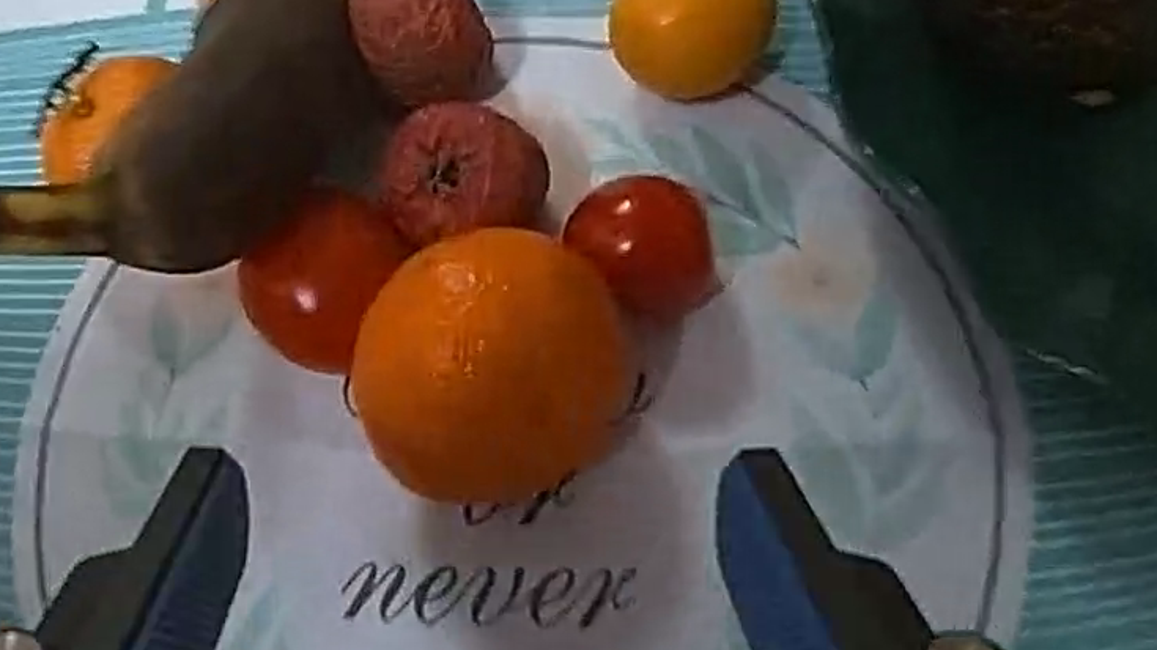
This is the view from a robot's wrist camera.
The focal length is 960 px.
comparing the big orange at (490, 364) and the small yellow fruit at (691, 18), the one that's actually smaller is the small yellow fruit.
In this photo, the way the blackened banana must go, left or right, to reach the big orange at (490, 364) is right.
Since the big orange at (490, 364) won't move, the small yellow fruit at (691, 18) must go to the left in the image to meet it.
